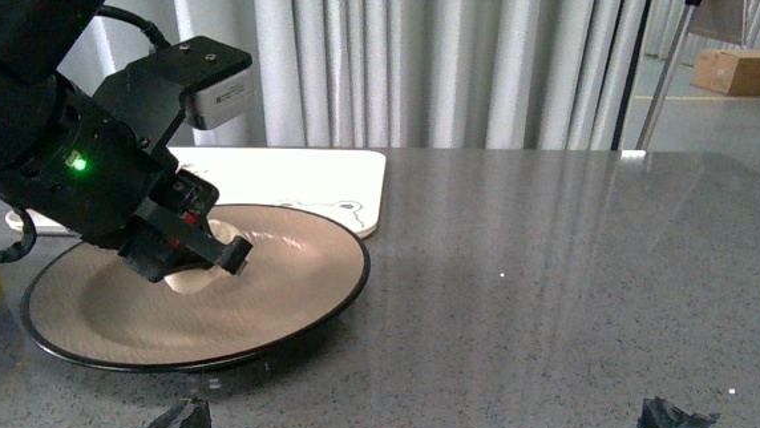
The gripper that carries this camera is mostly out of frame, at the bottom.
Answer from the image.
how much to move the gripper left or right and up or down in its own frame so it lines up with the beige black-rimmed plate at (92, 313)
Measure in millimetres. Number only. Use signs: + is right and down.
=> -189, 111
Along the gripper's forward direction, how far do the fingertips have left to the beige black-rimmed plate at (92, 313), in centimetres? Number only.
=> 21.1
